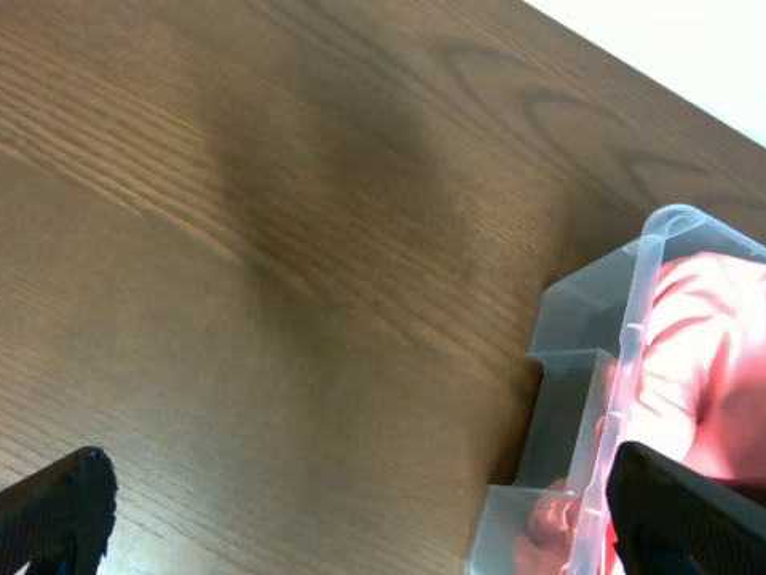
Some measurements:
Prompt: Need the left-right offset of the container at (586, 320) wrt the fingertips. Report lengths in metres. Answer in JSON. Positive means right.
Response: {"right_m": 0.159}

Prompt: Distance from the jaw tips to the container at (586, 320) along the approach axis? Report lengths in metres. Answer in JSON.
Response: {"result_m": 0.234}

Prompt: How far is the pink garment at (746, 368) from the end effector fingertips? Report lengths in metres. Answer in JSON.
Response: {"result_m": 0.286}

